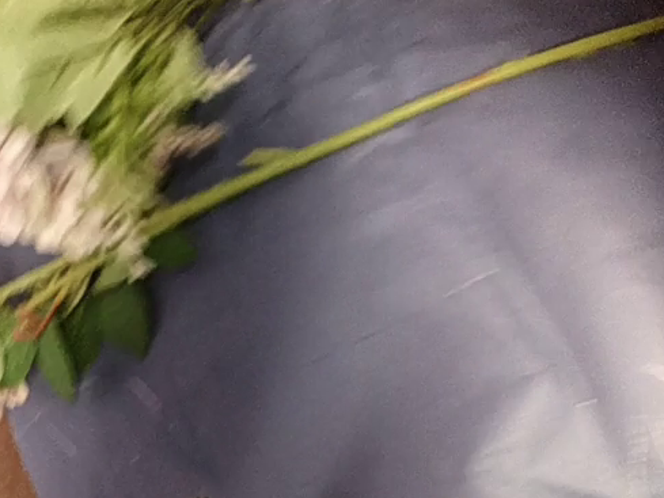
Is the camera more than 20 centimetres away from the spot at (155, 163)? No.
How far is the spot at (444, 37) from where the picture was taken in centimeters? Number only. 15.6
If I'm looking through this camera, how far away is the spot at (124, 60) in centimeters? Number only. 13.2
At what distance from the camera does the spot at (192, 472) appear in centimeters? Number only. 16.1
